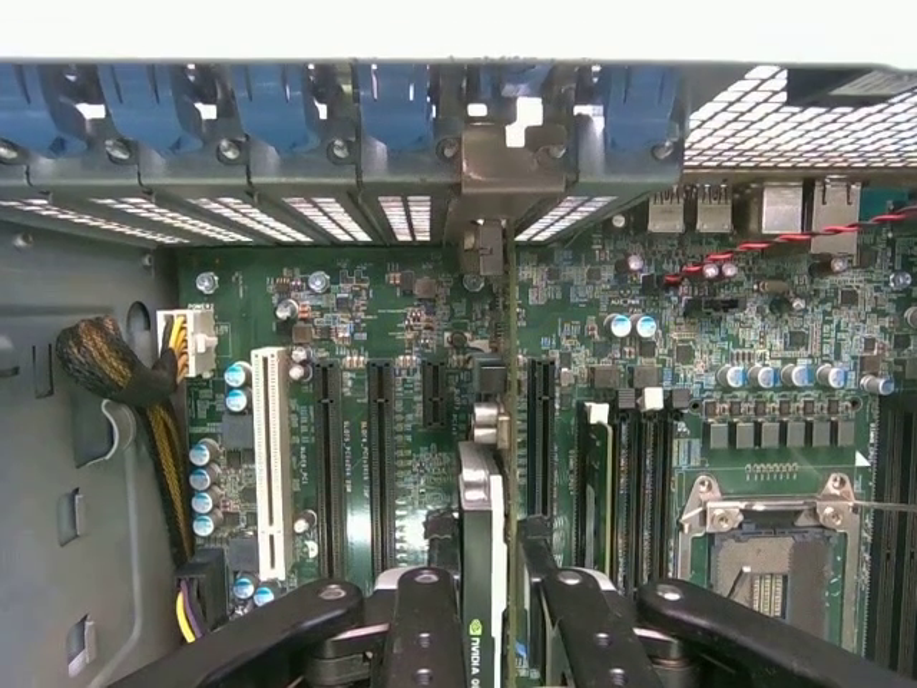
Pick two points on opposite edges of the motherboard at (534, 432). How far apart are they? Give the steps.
True span ≈ 27.4 cm
Edges: (187, 425), (876, 439)
Apparent span = sqrt((876 - 187)^2 + (439 - 425)^2) = 689 px
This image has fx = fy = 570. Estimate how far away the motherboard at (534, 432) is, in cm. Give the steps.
Depth = focal length * true span / apparent span = 570 * 27.4 / 689 = 22.7 cm
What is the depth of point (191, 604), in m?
0.19
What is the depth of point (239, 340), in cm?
21.3
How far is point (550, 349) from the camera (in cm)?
21.8
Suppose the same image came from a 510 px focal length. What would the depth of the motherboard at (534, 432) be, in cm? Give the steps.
Depth = focal length * true span / apparent span = 510 * 27.4 / 689 = 20.3 cm
